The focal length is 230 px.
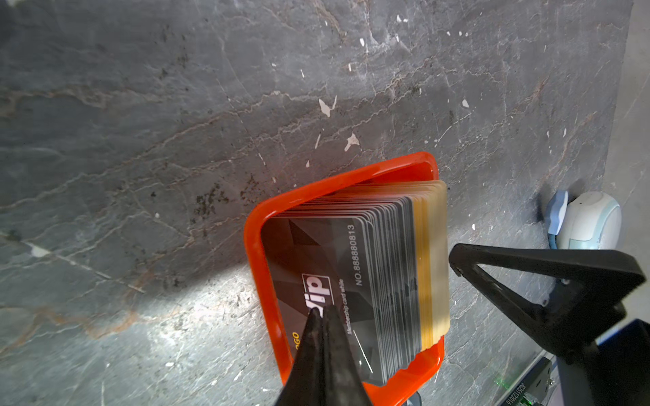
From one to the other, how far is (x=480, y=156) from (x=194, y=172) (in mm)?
221

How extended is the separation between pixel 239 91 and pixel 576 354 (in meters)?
0.22

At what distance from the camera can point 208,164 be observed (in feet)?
0.34

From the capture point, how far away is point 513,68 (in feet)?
0.67

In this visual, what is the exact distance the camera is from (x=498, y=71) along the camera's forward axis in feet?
0.64

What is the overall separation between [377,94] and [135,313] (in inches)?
6.30

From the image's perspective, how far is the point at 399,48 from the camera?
0.14m

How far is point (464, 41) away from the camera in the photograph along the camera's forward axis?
0.17 meters

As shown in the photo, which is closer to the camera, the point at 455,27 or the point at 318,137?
the point at 318,137

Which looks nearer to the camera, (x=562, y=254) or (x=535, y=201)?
(x=562, y=254)

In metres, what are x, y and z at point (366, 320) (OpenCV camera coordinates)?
(0.019, 0.055, 0.104)

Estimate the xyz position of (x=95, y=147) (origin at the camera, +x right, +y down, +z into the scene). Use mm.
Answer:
(-85, -15, 84)

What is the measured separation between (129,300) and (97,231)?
0.099ft

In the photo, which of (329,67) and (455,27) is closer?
(329,67)

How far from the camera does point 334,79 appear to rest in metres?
0.12

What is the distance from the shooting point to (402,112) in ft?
0.49

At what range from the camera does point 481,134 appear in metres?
0.20

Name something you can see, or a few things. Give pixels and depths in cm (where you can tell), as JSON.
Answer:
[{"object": "credit cards", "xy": [369, 281], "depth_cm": 9.7}, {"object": "small orange tray", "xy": [258, 252]}]
